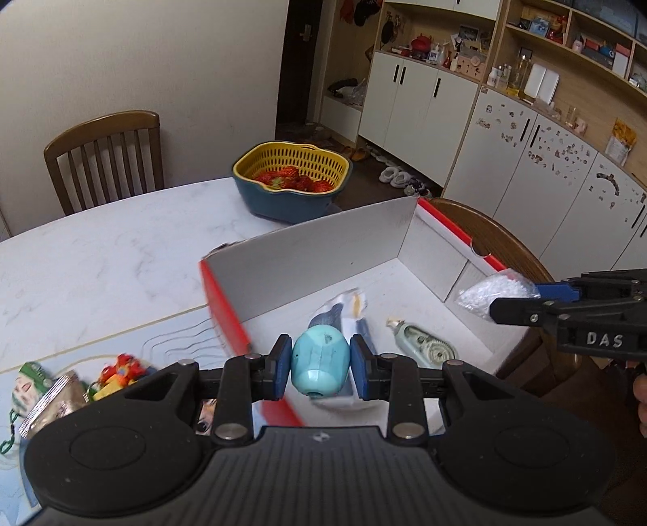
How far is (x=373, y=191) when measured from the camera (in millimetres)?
2156

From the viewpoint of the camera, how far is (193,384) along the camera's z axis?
8.3 cm

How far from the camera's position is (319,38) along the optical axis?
2351mm

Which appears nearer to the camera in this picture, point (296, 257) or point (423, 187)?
point (296, 257)

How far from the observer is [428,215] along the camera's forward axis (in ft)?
1.199

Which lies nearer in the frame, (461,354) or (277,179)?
(461,354)

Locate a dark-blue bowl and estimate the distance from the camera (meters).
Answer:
(286, 206), 0.424 meters

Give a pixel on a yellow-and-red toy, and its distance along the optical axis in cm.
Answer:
(117, 372), 24.4 cm

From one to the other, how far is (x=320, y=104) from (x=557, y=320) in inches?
124.65

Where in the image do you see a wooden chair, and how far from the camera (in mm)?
(105, 158), 859 mm

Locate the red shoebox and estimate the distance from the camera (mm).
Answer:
[227, 312], 209 mm

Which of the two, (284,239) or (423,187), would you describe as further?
(423,187)

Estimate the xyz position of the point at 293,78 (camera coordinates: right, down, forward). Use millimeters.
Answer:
(-265, -1902, 2572)

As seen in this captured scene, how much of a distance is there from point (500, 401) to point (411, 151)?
2313 millimetres

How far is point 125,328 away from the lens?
0.969ft

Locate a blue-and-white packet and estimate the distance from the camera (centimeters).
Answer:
[344,314], 28.2 centimeters

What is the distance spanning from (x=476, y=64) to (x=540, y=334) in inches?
77.00

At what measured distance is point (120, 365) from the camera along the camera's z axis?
25.0 cm

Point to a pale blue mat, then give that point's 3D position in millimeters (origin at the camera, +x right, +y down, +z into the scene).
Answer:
[162,336], at (-176, 74, 299)

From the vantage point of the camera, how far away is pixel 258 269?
0.291 metres

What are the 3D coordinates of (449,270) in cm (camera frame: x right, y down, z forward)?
(16.7, 0.1, 36.4)

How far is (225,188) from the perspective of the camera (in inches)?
20.57

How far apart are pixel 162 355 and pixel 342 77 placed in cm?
315.6
